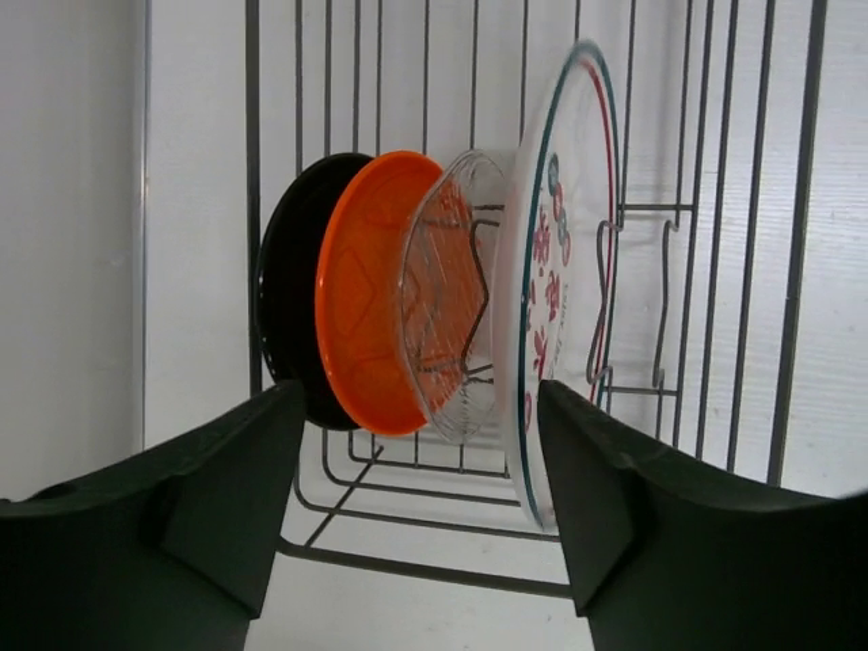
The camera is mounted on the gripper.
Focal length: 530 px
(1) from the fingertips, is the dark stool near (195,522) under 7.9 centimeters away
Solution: no dark stool in this image
